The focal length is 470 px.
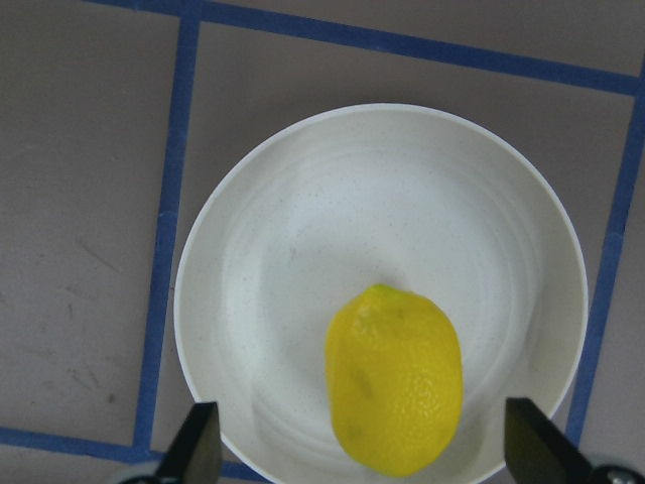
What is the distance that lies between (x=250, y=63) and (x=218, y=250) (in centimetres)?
9.5

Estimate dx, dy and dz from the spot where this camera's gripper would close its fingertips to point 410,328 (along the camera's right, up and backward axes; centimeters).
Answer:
(2.4, 2.2, -3.4)

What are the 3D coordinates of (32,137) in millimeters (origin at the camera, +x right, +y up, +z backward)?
(-148, 53, -236)

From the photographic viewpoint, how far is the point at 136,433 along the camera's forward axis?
0.257 metres

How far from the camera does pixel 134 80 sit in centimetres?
23.4

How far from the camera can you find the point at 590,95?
0.238 meters

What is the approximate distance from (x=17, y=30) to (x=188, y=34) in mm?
85

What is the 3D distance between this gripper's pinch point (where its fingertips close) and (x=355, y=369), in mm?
35

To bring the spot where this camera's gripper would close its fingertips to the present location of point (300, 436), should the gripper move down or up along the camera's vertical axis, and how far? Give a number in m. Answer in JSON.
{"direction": "down", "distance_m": 0.046}

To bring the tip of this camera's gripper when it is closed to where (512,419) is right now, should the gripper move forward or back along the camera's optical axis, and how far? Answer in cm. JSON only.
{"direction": "back", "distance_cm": 2.1}

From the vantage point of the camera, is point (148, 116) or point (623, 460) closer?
point (148, 116)

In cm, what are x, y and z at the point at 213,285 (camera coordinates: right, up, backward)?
(-5.6, -2.2, -23.6)

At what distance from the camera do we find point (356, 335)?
0.647 ft

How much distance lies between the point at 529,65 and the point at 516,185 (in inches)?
2.48

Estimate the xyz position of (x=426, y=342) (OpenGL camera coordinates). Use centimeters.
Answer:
(4.2, -4.1, -19.3)

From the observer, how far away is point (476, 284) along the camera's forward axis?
0.246 m

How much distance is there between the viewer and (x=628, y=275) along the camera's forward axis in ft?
0.820

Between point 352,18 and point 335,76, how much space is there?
0.094ft

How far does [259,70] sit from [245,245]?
8.8 cm

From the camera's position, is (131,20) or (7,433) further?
(7,433)

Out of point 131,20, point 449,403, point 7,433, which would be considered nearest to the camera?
point 449,403

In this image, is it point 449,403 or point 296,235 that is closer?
point 449,403

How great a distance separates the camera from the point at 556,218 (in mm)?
221

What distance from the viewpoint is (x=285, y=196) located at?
0.775 ft

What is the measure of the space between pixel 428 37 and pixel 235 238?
13.9 cm

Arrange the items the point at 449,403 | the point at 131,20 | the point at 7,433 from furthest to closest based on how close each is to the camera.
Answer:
1. the point at 7,433
2. the point at 131,20
3. the point at 449,403

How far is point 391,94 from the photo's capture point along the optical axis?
0.775ft
